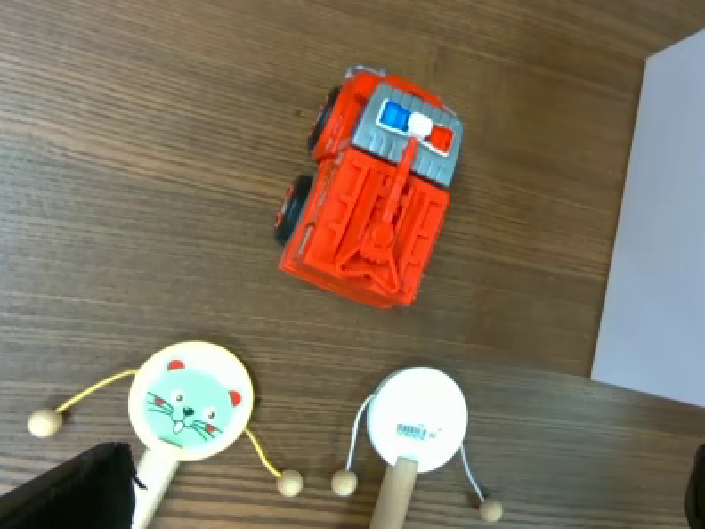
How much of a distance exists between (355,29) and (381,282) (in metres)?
0.144

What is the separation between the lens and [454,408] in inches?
10.95

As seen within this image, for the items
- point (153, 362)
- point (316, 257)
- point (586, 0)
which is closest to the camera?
point (316, 257)

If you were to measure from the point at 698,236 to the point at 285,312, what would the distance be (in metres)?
0.195

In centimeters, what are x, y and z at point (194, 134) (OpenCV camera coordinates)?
(-6.9, -5.8, 26.5)

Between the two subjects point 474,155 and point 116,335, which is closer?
point 116,335

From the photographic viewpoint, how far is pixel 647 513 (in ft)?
1.026

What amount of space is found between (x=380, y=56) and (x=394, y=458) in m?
0.195

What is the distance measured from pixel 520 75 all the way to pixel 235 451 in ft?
0.778

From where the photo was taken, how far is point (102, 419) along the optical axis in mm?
252

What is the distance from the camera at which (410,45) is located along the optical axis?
0.290m

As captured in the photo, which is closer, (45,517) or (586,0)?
(45,517)

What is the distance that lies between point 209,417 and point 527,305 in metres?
0.166

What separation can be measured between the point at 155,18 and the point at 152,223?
0.296 feet

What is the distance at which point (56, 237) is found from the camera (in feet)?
0.825

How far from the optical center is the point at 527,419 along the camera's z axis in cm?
29.8

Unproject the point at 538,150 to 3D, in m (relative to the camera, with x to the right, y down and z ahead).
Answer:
(0.101, -0.062, 0.305)

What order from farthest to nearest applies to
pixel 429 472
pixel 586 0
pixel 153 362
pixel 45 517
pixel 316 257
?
pixel 586 0 > pixel 429 472 > pixel 153 362 > pixel 316 257 > pixel 45 517

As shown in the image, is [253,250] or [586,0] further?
[586,0]

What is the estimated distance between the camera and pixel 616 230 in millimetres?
313

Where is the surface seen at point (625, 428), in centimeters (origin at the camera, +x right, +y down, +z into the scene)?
(15.5, 9.3, 31.1)

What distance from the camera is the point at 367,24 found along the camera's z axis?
0.937 feet

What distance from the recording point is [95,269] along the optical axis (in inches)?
10.01
